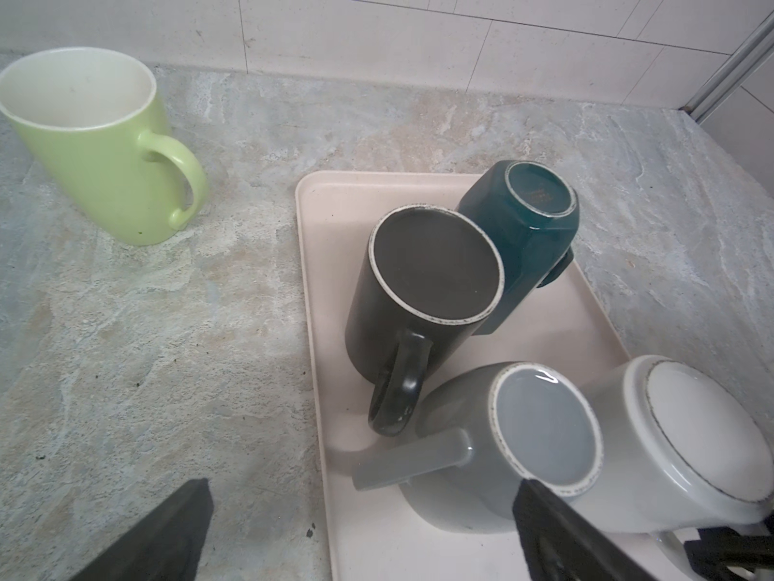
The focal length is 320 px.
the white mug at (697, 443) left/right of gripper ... Right
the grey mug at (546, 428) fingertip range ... 0.087 meters
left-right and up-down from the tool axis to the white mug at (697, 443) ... Right by 0.169 meters, down by 0.045 meters
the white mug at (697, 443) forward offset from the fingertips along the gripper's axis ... 0.054 meters
